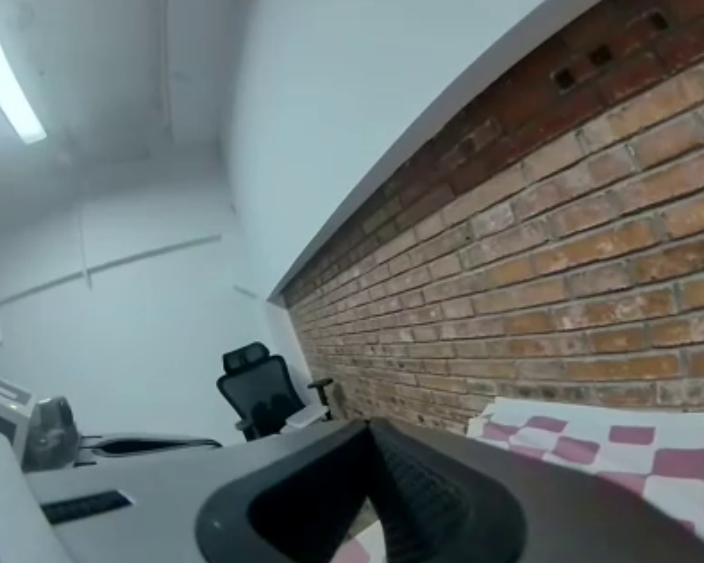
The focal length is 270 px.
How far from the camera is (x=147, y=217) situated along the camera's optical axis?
2.127 m

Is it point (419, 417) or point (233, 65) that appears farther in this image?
point (233, 65)

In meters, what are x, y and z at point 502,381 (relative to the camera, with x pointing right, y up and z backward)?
(0.384, -0.257, -0.603)

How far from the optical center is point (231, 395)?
1.665m

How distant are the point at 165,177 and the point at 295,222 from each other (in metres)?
2.017

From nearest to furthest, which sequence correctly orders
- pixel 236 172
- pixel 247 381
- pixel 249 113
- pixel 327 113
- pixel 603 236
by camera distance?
pixel 603 236
pixel 327 113
pixel 249 113
pixel 247 381
pixel 236 172

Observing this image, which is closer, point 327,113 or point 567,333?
point 567,333

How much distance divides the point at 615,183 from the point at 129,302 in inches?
111.58

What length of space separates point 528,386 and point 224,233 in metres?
2.522

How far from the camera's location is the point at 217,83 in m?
1.796

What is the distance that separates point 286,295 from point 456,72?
203.8 centimetres

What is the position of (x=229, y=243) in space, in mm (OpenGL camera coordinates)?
(-1116, 343, -2371)

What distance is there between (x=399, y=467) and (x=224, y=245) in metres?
2.584

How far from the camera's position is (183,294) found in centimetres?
213.8

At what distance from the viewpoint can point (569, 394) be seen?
1.474 ft

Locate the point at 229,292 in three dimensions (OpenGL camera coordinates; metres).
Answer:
(-1.075, -0.089, -2.289)

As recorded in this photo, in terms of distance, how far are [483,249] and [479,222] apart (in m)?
0.062

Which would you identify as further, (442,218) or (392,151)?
(442,218)

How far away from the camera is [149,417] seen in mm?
1804

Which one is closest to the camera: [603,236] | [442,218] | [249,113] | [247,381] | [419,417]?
[603,236]

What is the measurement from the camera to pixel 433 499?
2.43 inches

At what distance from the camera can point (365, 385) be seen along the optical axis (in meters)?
1.346

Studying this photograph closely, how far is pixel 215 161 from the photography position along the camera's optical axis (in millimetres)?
2450
